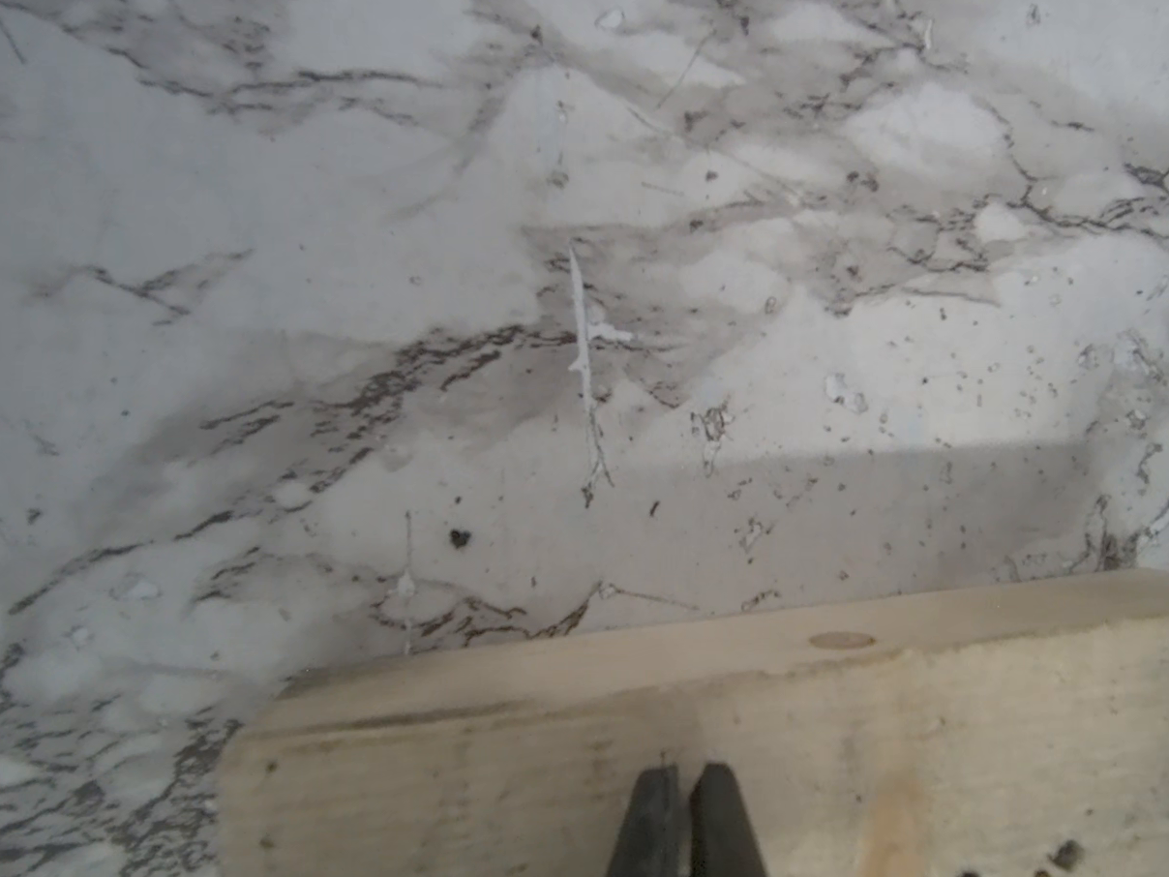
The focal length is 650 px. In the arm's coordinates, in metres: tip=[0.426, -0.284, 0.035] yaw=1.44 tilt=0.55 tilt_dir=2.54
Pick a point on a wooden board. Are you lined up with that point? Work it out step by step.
Wooden board: pixel (942, 735)
Spot straight below the gripper: (633, 719)
Error right in the image ≈ 0.037 m
Error up in the image ≈ 0.009 m, ignoring height (the point only appears below the landing spot because of the viewpoint)
Image right, in the arm's axes = (cos(yaw), sin(yaw)) = (cos(1.44), sin(1.44)) = (0.130, 0.991)
Image up, in the arm's axes = (-sin(yaw), cos(yaw)) = (-0.991, 0.130)
Move = error right × image right + error up × image up = 0.037 × (0.130, 0.991) + 0.009 × (-0.991, 0.130) = (-0.004, 0.038) m
Target = tip + move = (0.426, -0.284) + (-0.004, 0.038) = (0.422, -0.246) m
Length of the move = √((-0.004)² + 0.038²) = 0.038 m
Lined up (within 0.02 m)? 0.038 ≥ 0.02, so no
